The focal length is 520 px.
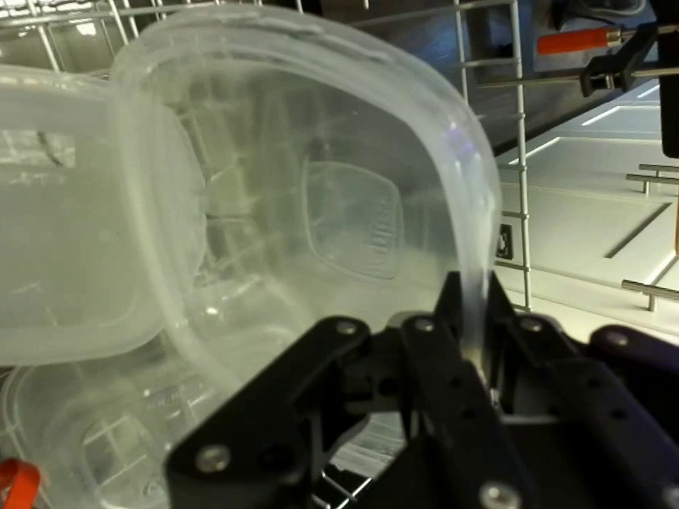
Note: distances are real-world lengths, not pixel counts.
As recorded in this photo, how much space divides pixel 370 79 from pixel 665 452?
11.7cm

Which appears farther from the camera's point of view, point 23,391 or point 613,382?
point 23,391

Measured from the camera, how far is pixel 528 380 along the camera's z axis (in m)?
0.111

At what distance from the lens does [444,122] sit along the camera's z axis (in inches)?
5.85

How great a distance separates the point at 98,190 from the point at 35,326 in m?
0.077

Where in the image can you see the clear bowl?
(351, 213)

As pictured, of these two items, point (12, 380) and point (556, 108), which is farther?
point (556, 108)

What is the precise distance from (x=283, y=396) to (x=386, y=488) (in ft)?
0.093

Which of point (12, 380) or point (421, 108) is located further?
point (12, 380)

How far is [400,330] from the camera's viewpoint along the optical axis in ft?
0.399

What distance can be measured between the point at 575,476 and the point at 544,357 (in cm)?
3.4

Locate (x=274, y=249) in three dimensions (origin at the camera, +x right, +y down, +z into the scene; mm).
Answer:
(-29, -2, 236)

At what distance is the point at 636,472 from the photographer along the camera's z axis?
0.071 meters

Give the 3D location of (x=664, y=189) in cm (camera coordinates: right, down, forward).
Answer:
(62.9, -12.7, 96.7)

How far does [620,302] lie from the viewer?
0.666 meters

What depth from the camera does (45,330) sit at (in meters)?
0.277

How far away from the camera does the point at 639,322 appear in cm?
62.0

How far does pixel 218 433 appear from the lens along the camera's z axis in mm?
92
